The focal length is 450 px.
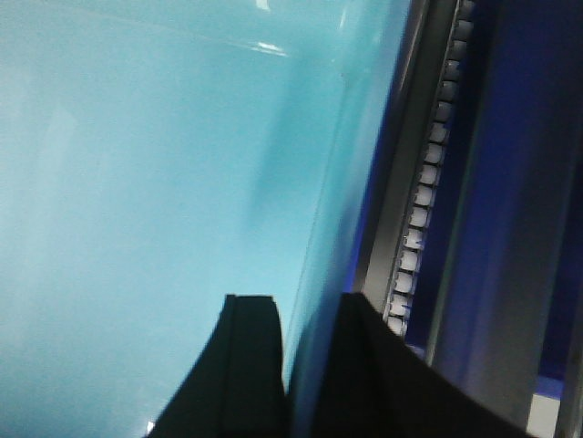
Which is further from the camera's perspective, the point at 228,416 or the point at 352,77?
the point at 352,77

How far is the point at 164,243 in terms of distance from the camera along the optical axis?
0.20 m

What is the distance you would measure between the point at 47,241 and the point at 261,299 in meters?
0.14

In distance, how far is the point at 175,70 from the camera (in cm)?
20.4

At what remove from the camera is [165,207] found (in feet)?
0.65

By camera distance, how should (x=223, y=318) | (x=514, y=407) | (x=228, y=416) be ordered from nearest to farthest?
(x=228, y=416)
(x=223, y=318)
(x=514, y=407)

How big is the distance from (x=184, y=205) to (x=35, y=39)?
0.334 feet

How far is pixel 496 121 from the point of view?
197 millimetres

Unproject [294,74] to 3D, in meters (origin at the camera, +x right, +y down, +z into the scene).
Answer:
(0.002, -0.061, 0.211)

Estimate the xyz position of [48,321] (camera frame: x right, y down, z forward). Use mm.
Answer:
(-108, 53, 203)

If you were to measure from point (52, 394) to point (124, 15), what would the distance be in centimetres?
17.2

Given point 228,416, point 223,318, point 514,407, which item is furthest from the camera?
point 514,407

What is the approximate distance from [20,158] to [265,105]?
115mm

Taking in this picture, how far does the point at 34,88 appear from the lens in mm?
208

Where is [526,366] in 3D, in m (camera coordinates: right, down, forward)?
(0.093, 0.064, 0.181)

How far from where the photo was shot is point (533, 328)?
0.595ft

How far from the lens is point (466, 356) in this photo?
7.10 inches

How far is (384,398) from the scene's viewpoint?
0.240 feet

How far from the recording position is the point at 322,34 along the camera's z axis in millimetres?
203

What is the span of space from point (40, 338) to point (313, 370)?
0.17 meters

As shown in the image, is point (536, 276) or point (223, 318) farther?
point (536, 276)

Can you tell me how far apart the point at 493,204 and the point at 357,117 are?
6.7cm

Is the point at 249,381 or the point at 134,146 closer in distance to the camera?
the point at 249,381
